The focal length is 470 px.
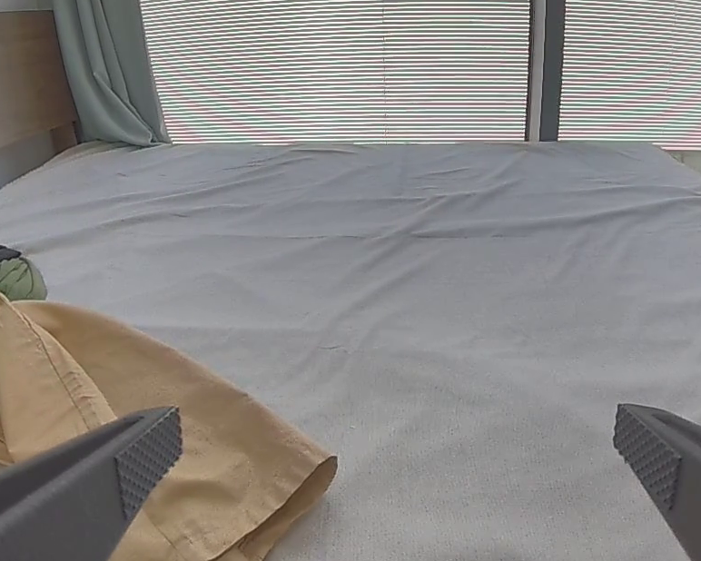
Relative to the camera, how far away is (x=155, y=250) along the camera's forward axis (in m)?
0.804

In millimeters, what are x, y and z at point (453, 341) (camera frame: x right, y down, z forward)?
(121, 75, 561)

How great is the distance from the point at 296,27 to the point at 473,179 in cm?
80.0

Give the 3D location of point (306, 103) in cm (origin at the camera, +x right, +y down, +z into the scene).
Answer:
(-15.4, -57.8, 148.3)

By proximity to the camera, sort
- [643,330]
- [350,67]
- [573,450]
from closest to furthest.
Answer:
[573,450] < [643,330] < [350,67]

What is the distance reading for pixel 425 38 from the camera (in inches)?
53.61

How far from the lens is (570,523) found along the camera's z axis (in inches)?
13.31

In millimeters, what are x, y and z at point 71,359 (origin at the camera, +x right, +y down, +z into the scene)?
(-267, 85, 427)

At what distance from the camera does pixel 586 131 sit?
1.347m

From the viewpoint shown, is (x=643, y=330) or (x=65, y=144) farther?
(x=65, y=144)

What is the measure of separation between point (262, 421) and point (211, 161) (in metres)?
1.040

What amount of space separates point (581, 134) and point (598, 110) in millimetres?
99

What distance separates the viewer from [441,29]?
4.408ft

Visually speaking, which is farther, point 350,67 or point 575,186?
point 350,67

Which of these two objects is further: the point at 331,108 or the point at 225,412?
the point at 331,108

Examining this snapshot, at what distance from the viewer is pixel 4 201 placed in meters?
1.028

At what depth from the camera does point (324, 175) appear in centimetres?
113.9

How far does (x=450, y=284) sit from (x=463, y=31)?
1.068 metres

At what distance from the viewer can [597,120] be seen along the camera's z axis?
52.20 inches

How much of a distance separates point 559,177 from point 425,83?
620 millimetres

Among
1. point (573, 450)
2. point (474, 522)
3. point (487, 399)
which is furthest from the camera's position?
point (487, 399)

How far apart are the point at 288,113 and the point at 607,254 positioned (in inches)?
44.98

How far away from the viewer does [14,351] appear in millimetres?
408
